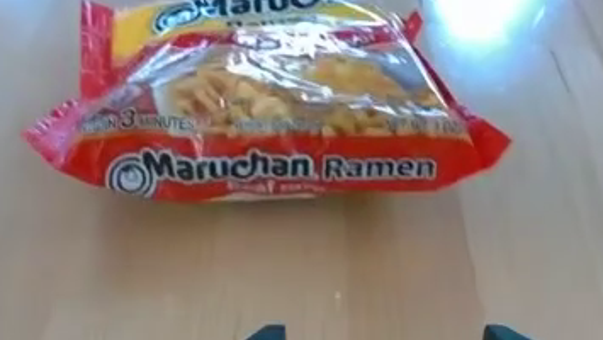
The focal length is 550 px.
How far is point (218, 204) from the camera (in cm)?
20.6
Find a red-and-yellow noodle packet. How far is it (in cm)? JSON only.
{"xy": [301, 107], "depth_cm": 17.7}
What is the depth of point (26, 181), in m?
0.204
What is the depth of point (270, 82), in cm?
18.1
